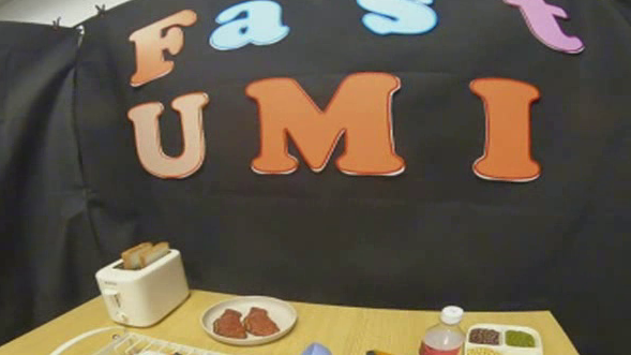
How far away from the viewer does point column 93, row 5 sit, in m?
0.937 metres
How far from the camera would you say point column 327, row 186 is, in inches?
31.1 inches
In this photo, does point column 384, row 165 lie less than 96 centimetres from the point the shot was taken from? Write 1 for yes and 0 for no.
1
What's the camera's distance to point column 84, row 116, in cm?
94.2 centimetres
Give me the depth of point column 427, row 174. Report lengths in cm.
73.4 centimetres
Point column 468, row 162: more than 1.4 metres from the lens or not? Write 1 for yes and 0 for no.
0
